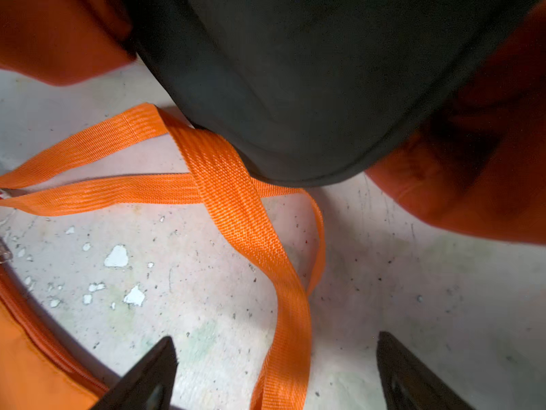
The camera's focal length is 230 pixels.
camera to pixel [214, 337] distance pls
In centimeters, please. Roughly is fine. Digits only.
17
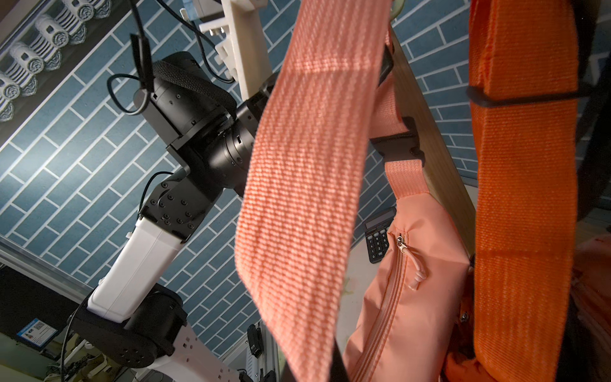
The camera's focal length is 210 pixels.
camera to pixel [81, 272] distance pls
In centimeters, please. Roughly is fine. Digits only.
61
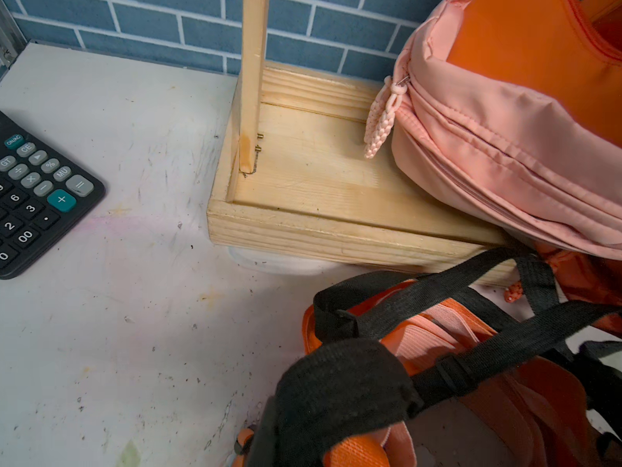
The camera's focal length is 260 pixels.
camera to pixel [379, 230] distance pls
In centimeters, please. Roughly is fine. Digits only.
26
